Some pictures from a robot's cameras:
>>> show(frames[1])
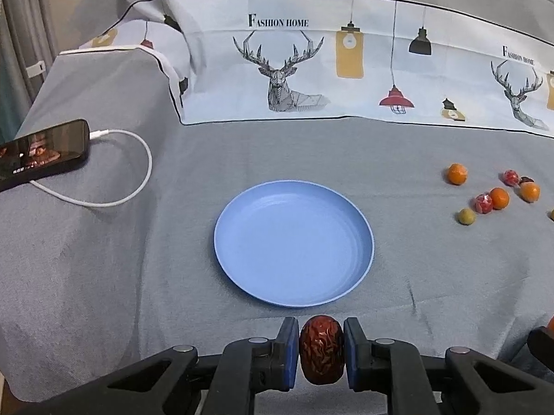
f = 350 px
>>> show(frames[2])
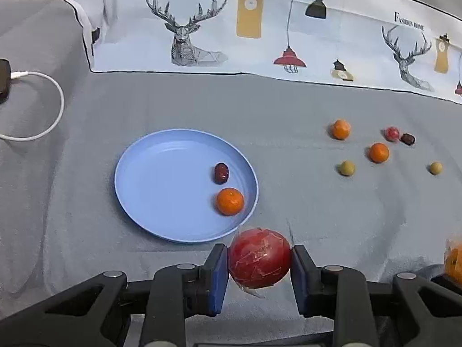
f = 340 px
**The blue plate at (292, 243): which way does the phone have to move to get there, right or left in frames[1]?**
Right

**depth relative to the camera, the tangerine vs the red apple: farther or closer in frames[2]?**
Farther

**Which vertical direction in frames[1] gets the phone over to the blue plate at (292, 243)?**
Down

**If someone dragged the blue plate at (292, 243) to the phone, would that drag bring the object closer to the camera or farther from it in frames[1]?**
Closer

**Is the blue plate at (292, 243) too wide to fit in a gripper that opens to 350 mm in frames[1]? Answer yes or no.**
No

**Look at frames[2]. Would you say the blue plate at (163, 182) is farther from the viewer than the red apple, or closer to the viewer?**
Farther

